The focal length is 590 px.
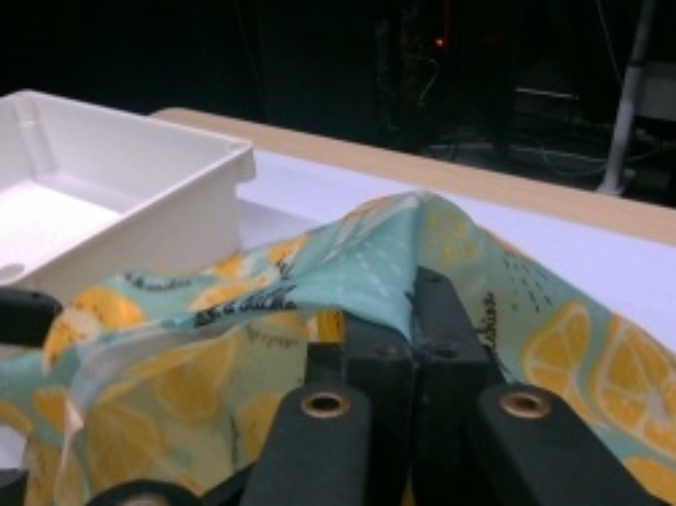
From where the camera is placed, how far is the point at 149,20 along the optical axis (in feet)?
4.779

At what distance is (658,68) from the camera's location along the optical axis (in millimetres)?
1484

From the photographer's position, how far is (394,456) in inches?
3.09

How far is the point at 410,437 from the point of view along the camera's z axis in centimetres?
8.0

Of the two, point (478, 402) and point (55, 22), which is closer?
point (478, 402)

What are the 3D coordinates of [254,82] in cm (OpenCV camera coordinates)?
(-24.5, -50.1, 173.8)

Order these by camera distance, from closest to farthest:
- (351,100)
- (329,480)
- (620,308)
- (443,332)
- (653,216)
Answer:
(329,480) < (443,332) < (620,308) < (653,216) < (351,100)

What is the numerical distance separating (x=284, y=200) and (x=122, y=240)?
18.5cm

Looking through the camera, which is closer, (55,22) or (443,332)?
(443,332)

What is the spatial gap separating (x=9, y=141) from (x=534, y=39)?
1843mm

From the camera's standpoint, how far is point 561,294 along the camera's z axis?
0.509 feet

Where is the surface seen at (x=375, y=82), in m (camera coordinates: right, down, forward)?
(0.109, -0.492, 1.705)

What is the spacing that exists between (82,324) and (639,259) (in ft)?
1.158

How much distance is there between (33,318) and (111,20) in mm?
1340

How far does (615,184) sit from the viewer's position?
5.446 ft

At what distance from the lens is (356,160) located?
0.588 meters

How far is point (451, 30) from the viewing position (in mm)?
2010

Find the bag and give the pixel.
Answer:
[604, 356]

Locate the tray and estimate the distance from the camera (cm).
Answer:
[162,154], 46.6 cm
